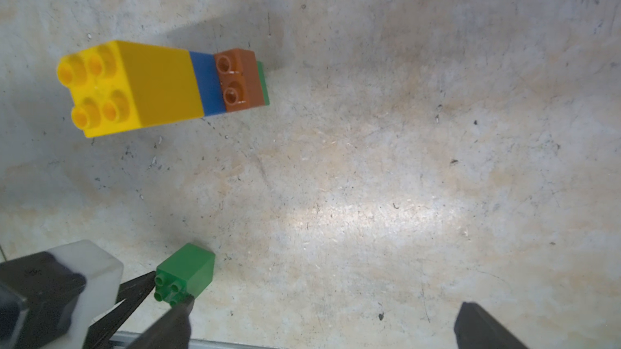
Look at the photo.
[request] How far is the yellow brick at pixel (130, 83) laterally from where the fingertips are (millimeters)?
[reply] Close to 79 mm left.
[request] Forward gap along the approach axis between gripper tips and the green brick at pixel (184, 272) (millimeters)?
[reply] Estimated 105 mm.
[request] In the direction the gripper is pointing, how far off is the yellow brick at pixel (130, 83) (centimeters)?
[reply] 4.5 cm forward.
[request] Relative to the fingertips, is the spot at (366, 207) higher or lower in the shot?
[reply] In the shot, the spot at (366, 207) appears higher than the fingertips.
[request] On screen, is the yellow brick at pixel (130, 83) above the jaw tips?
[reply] Yes.
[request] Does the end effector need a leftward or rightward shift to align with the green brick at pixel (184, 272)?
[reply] Left.
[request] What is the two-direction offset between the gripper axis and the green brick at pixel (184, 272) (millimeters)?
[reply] Go 126 mm left and 104 mm down.
